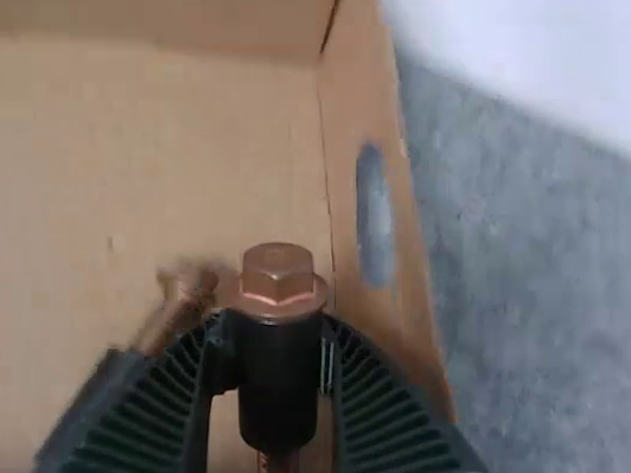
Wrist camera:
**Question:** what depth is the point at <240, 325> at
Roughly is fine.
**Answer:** roughly 11 centimeters

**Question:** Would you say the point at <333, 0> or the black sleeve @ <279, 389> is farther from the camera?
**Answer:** the point at <333, 0>

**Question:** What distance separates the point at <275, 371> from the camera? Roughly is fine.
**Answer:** roughly 11 centimeters

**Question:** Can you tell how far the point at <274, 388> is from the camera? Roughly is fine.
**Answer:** roughly 11 centimeters

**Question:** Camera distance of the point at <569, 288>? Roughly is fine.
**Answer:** roughly 21 centimeters

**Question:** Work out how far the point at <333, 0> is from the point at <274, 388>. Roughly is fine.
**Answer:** roughly 15 centimeters

